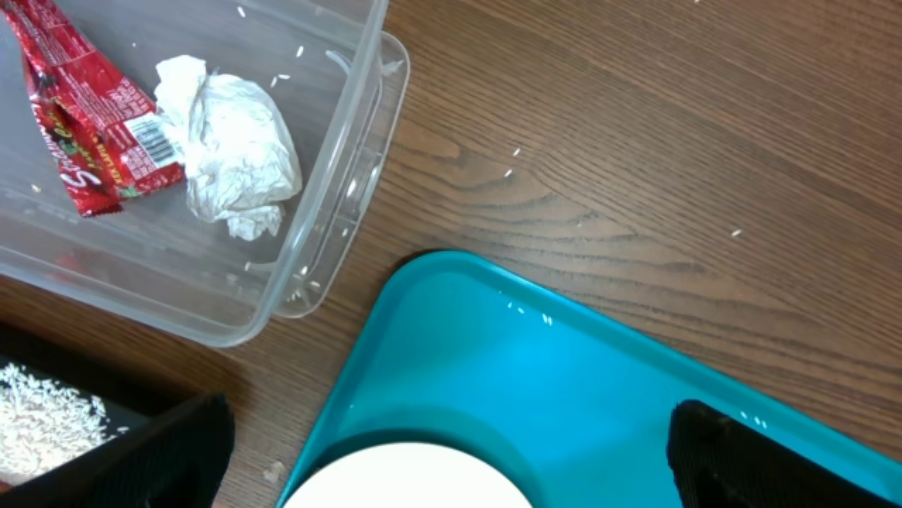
### How far ahead of the fingertips is the red wrapper, measured along the gripper's pointing direction (cm)? Reply in plain English.
Something like 17.7cm.

### Does the hand have to go higher or lower in its camera image to point at the red wrapper? Reply in plain English.
Up, in its own frame.

### Tell me whether the red wrapper sits left of the fingers. (yes/no)
yes

